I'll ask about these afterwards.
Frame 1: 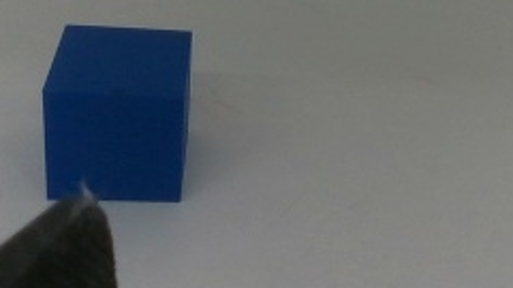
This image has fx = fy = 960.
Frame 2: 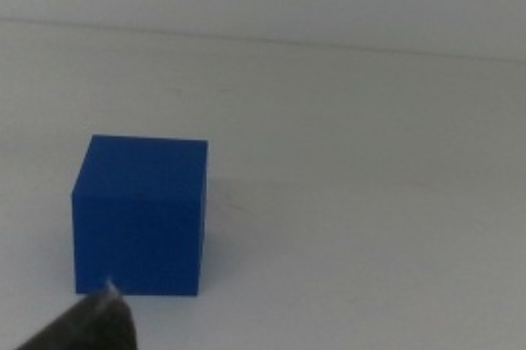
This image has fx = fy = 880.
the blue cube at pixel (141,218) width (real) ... 5.3 cm
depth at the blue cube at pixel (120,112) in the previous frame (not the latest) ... 36.3 cm
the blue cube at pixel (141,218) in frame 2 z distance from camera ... 36.4 cm
